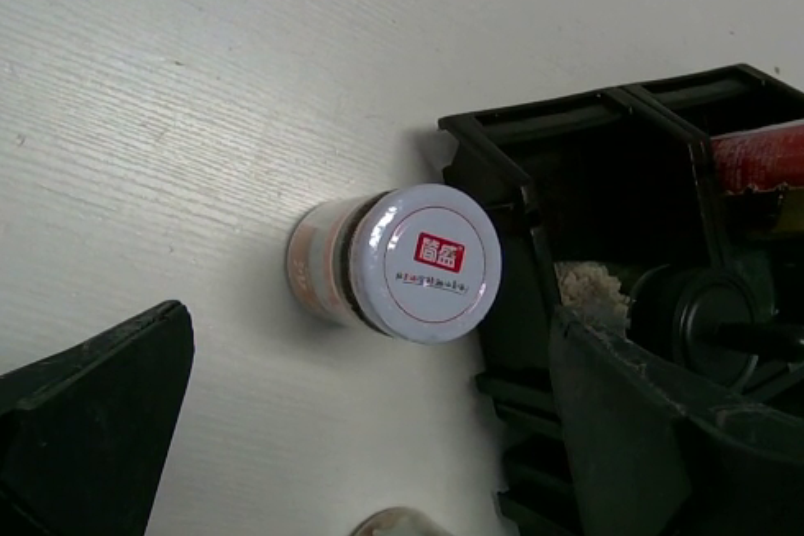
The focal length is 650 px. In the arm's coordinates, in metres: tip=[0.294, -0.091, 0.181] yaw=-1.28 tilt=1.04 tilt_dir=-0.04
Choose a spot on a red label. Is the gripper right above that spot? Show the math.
Red label: pixel (438, 253)
Where the gripper would land: (207, 301)
Offset right in the image ≈ 0.066 m
Offset up in the image ≈ 0.020 m
Image right, in the arm's axes = (cos(yaw), sin(yaw)) = (cos(-1.28), sin(-1.28)) = (0.287, -0.958)
Image up, in the arm's axes = (-sin(yaw), cos(yaw)) = (0.958, 0.287)
Move = offset right * image right + offset up * image up = 0.066 * (0.287, -0.958) + 0.020 * (0.958, 0.287) = (0.038, -0.057) m
New position = tip + move = (0.294, -0.091) + (0.038, -0.057) = (0.332, -0.148) m
Distance to move = sqrt(0.038^2 + (-0.057)^2) = 0.069 m
Lined up (within 0.02 m)? 0.069 >= 0.02, so no
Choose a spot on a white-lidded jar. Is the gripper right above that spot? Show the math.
White-lidded jar: pixel (401, 263)
Where the gripper would land: (207, 301)
Offset right in the image ≈ 0.050 m
Offset up in the image ≈ 0.015 m
Image right, in the arm's axes = (cos(yaw), sin(yaw)) = (cos(-1.28), sin(-1.28)) = (0.287, -0.958)
Image up, in the arm's axes = (-sin(yaw), cos(yaw)) = (0.958, 0.287)
Move = offset right * image right + offset up * image up = 0.050 * (0.287, -0.958) + 0.015 * (0.958, 0.287) = (0.029, -0.044) m
New position = tip + move = (0.294, -0.091) + (0.029, -0.044) = (0.323, -0.135) m
Distance to move = sqrt(0.029^2 + (-0.044)^2) = 0.053 m
Lined up (within 0.02 m)? 0.053 >= 0.02, so no
